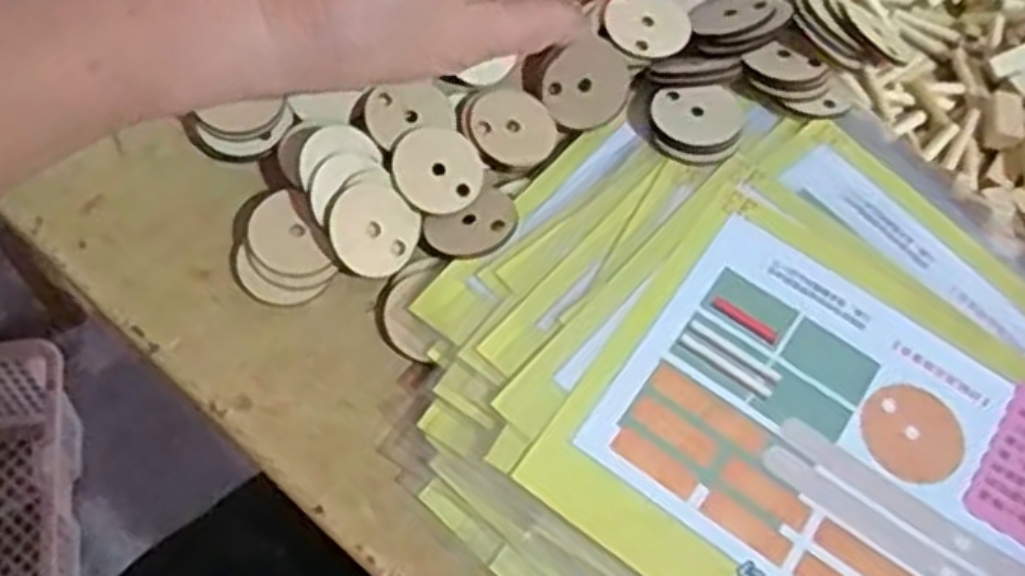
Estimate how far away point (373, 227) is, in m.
0.358
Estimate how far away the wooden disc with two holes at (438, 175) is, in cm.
37.3
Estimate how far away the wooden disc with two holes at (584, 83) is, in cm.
39.6
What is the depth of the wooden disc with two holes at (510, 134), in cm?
38.6
